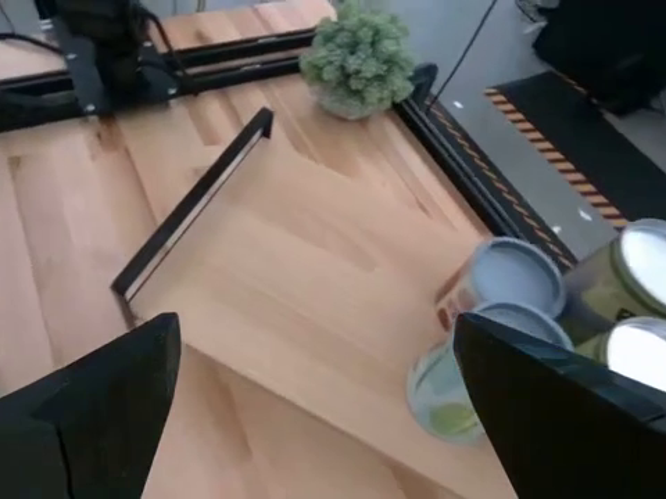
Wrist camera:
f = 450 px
- axial distance tip to the can at (x=656, y=275) (metres): 0.144
- the can at (x=656, y=275) lateral offset from jaws (metres): 0.209 right
